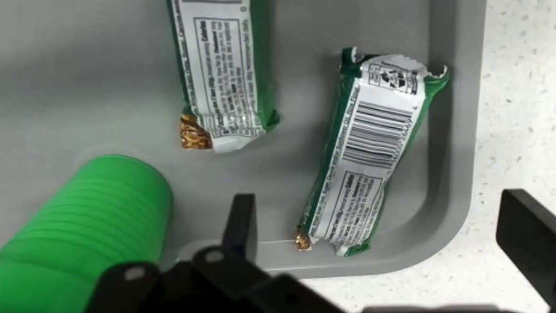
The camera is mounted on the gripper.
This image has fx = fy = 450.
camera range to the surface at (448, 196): 0.238 meters
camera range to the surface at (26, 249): 0.190 meters
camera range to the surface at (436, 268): 0.295 meters
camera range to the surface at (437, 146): 0.232 meters
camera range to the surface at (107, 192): 0.231 meters
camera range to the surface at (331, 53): 0.214 meters
